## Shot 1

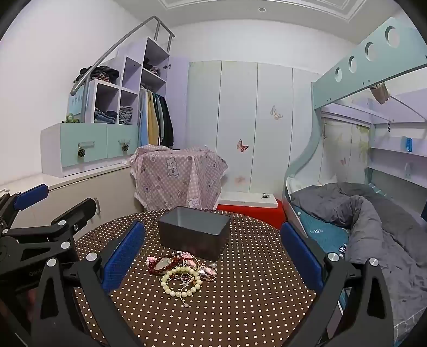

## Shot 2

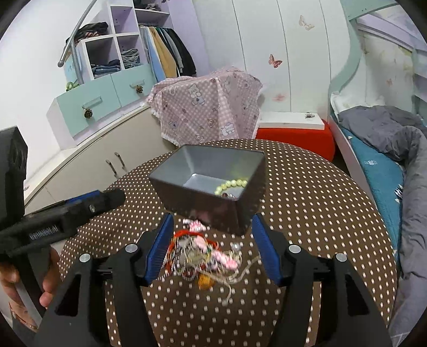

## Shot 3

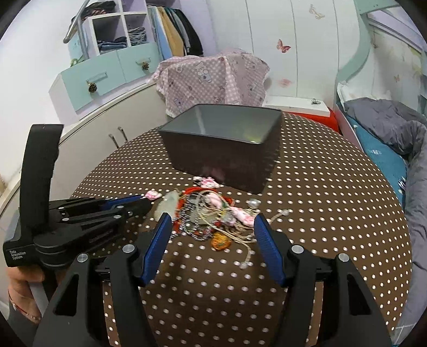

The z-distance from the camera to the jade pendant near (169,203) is 7.3 inches.
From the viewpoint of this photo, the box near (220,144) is 6.5 inches away.
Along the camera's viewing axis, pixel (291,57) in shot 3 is 42.1 inches out.
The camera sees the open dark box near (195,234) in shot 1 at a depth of 12.0 inches.
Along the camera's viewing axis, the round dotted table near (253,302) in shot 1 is 7.9 inches out.
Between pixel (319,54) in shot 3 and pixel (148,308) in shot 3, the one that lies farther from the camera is pixel (319,54) in shot 3.
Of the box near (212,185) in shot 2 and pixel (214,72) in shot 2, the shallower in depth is the box near (212,185) in shot 2.
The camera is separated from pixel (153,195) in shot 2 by 11.7 inches.
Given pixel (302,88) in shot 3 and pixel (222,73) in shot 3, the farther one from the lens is pixel (302,88) in shot 3.
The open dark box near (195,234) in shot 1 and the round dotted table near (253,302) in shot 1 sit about 6.5 inches from each other.
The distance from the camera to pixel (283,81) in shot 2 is 48.2 inches.
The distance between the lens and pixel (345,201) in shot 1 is 33.8 inches.
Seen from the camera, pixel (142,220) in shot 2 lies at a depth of 9.8 inches.
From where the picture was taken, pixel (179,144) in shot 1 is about 67.3 inches away.
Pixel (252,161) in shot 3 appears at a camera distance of 6.2 inches.
